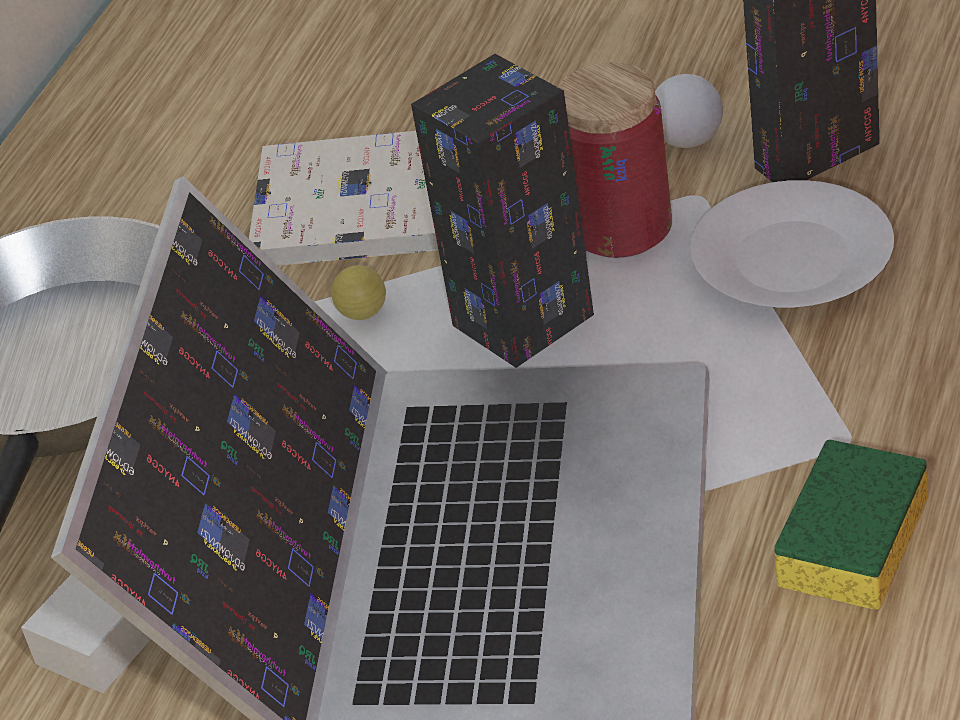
Q1. From the camera, how far is the surface at x=805, y=55? Roughly is fine.
A1. 1.7 m

Q2. What's the depth to the ball at x=358, y=292? Roughly is fine.
A2. 1.6 m

Q3. The surface at x=900, y=547 vs the plate at x=792, y=243: is the first one farther from the camera? Answer yes or no.
A3. no

Q4. the depth at the jar at x=618, y=158? Roughly is fine.
A4. 1.6 m

Q5. What is the depth value of the laptop at x=385, y=510? Roughly is fine.
A5. 1.5 m

